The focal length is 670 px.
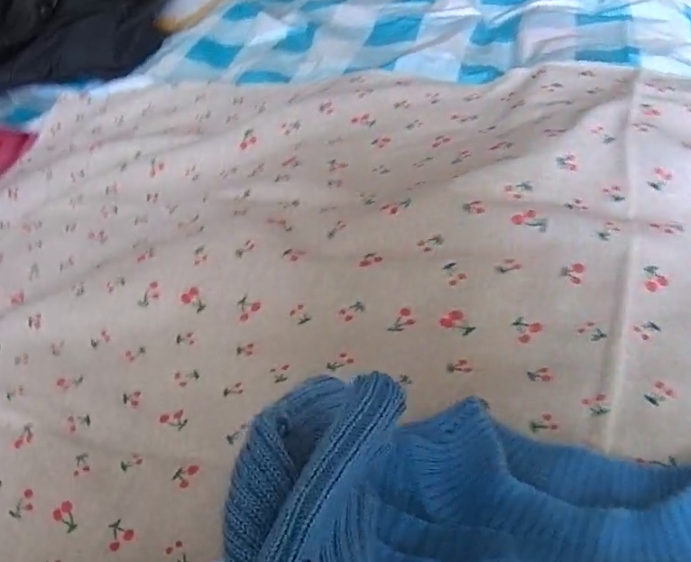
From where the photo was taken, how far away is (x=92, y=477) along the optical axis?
319mm

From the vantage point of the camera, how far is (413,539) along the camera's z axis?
24.2 cm

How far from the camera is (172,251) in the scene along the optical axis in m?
0.431

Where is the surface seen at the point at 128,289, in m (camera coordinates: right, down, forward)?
(-0.137, 0.003, 0.415)

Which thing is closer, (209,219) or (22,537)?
(22,537)

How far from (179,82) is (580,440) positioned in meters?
0.542

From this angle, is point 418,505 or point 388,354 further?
point 388,354

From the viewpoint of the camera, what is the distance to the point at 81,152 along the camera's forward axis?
588 mm

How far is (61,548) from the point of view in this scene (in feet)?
0.951

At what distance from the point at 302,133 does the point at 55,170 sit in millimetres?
234

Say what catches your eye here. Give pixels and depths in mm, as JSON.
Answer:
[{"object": "cream bedsheet", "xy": [263, 244], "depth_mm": 416}]

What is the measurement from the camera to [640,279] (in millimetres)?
329

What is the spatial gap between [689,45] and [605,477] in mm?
436

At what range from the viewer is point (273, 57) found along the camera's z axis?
0.680m

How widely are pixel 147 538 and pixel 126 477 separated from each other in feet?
0.131

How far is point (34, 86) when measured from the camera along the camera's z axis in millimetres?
737

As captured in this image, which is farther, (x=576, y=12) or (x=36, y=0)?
(x=36, y=0)

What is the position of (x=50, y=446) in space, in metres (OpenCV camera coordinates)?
(-0.162, 0.088, 0.337)
